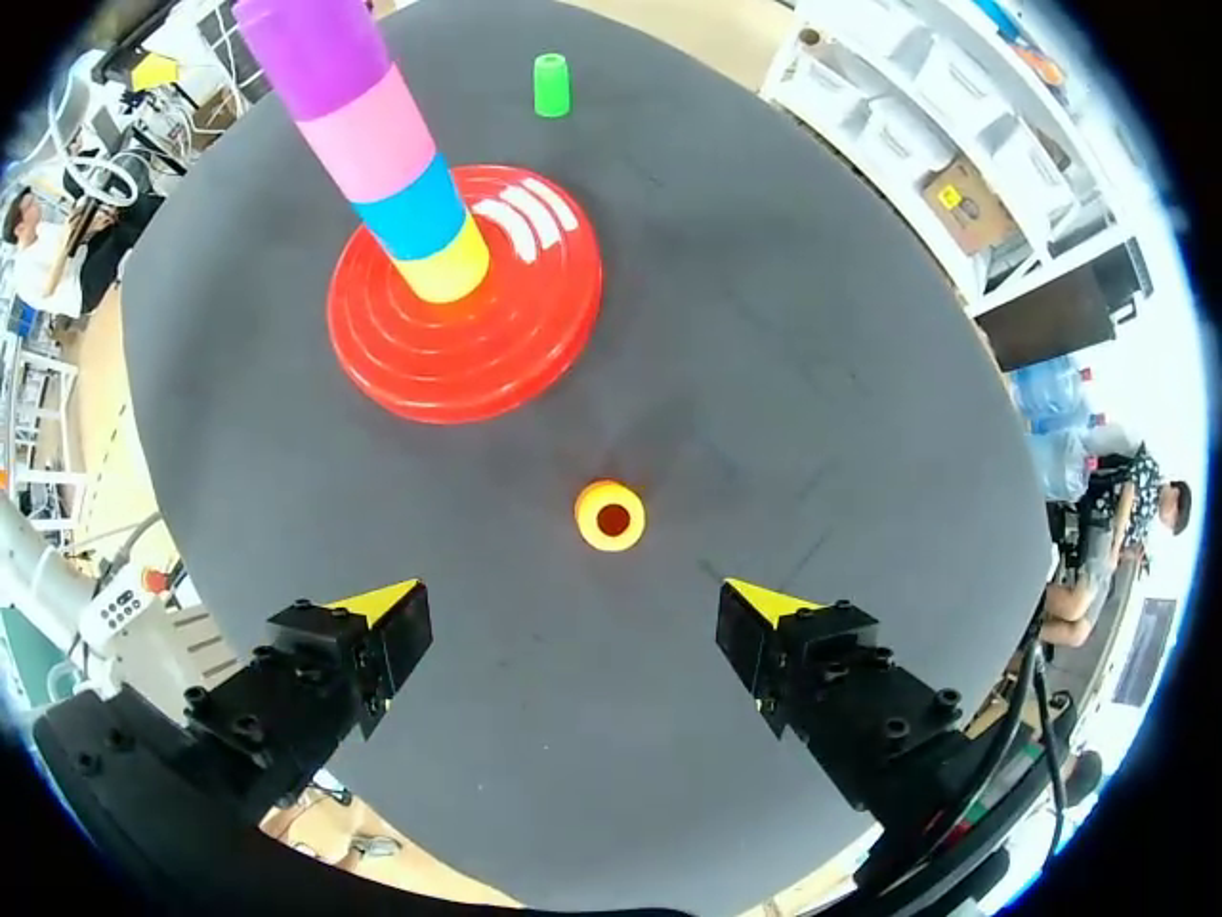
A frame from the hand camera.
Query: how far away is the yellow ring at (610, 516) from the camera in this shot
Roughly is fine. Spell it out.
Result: Seven inches.
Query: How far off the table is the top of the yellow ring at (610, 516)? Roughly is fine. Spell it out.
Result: Two inches.
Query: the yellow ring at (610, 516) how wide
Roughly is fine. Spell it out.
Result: One inch.
